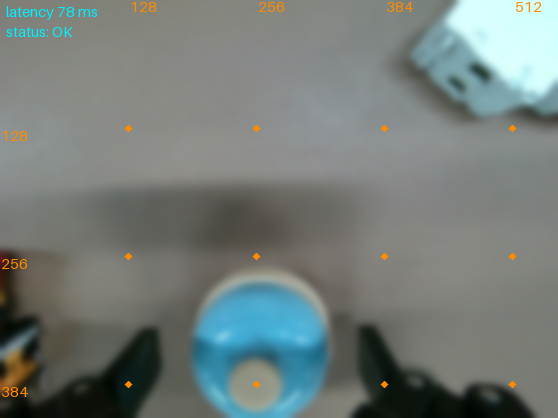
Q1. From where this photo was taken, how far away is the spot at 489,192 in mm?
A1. 151 millimetres

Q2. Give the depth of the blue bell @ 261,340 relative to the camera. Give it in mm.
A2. 125 millimetres

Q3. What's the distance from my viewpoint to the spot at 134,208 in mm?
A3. 156 millimetres

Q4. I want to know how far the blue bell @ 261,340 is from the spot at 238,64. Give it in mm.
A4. 114 millimetres

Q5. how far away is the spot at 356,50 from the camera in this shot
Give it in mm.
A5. 145 millimetres

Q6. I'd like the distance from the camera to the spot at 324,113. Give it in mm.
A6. 149 millimetres

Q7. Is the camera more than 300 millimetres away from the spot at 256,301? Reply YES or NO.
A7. NO

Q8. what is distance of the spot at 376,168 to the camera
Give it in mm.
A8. 151 millimetres

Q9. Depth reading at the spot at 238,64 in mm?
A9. 147 millimetres

